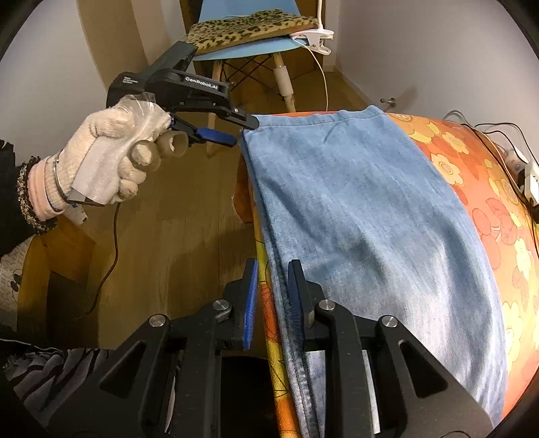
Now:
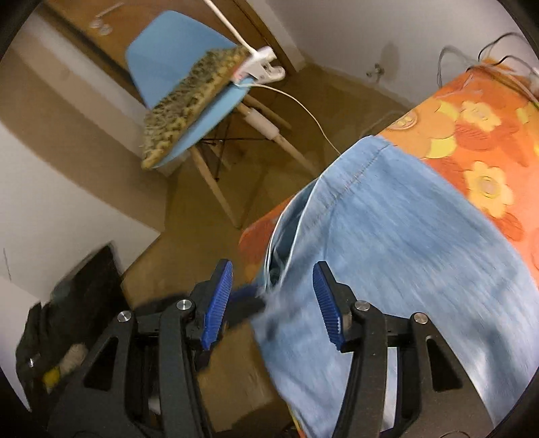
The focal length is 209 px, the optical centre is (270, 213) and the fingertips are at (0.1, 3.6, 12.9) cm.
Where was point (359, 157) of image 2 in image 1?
[364, 112]
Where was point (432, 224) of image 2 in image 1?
[404, 157]
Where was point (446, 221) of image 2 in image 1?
[414, 161]
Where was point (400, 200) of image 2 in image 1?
[385, 138]
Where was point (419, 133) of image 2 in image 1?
[408, 125]
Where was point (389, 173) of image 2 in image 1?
[382, 125]
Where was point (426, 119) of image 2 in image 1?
[416, 123]
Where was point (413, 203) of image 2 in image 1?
[394, 144]
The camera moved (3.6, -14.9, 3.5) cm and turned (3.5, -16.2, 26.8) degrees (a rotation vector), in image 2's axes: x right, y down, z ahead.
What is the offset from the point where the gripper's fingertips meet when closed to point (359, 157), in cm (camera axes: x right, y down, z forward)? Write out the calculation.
Same point in image 1: (364, 112)
Lens distortion: too large to triangulate
Depth: about 20.7 cm
Right of the camera: about 9.7 cm
Down from the camera: about -6.1 cm
Offset = (right, down, depth) - fingertips = (9.7, -6.1, 20.7) - (0.1, 3.6, 12.9) = (9.6, -9.7, 7.8) cm
Would the fingertips close on that exact spot? no
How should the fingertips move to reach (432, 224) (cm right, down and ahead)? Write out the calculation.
Same point in image 1: (404, 157)
Lens distortion: too large to triangulate
Depth: about 13.4 cm
Right of the camera: about 13.4 cm
Down from the camera: about 0.9 cm
Offset = (right, down, depth) - fingertips = (13.4, 0.9, 13.4) - (0.1, 3.6, 12.9) = (13.3, -2.7, 0.5) cm
Would the fingertips close on that exact spot? no
